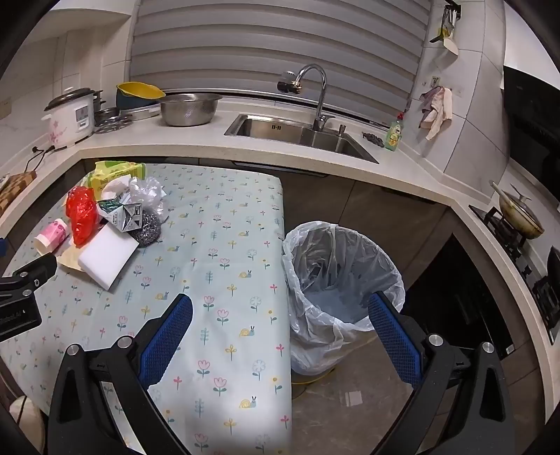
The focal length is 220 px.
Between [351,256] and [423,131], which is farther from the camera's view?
[423,131]

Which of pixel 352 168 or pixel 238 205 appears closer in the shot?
pixel 238 205

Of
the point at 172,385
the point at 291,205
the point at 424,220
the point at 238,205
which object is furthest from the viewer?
the point at 424,220

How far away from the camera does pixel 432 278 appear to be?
0.843m

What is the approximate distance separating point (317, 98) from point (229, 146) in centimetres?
74.6

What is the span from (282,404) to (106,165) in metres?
0.613

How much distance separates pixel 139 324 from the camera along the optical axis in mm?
235

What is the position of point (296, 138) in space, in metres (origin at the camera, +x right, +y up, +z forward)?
(0.076, 0.496, 1.033)

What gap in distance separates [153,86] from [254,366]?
4.360 feet

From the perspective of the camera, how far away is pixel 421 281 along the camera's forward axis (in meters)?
0.918

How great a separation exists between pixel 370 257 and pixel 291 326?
0.840ft

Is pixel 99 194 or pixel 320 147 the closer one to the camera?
pixel 99 194

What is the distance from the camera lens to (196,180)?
1.758 ft

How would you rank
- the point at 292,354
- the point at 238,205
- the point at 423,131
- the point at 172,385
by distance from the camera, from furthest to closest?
the point at 423,131, the point at 238,205, the point at 292,354, the point at 172,385

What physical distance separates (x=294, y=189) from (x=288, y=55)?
792 millimetres

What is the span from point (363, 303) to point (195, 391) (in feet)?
1.444

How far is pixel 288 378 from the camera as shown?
0.231 meters

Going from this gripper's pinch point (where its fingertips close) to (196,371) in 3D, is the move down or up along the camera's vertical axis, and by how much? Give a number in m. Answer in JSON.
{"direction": "down", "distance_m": 0.129}

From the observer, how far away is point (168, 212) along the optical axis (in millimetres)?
420

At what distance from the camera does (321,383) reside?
2.734ft

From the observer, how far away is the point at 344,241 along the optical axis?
19.22 inches

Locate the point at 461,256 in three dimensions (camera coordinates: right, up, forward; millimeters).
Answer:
(754, -87, 676)

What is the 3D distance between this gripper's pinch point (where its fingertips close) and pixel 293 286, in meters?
0.208

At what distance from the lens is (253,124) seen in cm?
97.7

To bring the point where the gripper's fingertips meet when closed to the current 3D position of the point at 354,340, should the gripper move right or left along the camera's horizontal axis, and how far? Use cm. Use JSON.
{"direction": "right", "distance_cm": 11.4}

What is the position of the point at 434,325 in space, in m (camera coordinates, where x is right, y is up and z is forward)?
(0.717, -0.421, 0.765)

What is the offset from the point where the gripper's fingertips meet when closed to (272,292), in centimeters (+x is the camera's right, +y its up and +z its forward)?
(-1.5, -5.0, 19.2)
